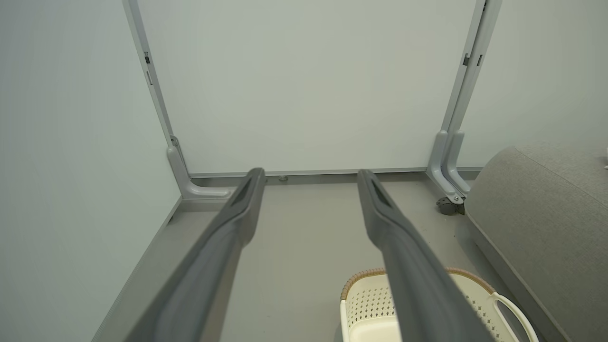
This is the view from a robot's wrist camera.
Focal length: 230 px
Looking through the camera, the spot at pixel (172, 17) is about 61.6cm away.
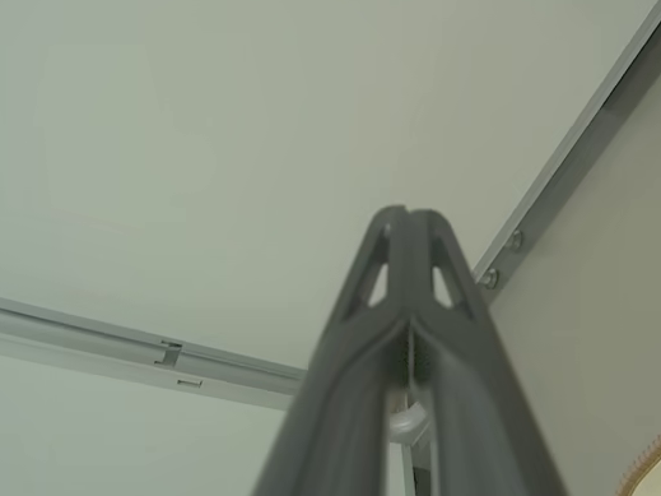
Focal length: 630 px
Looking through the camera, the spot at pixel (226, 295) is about 104.2cm away.
